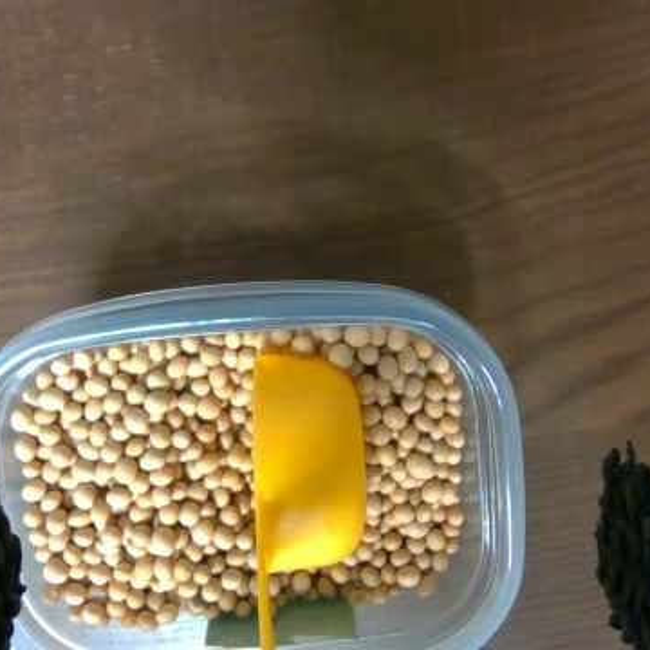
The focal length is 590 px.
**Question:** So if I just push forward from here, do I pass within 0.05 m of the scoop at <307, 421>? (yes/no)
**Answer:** yes

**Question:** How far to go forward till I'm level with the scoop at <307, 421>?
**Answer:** 68 mm

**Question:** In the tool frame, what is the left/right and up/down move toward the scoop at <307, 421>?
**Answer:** right 5 mm and down 23 mm

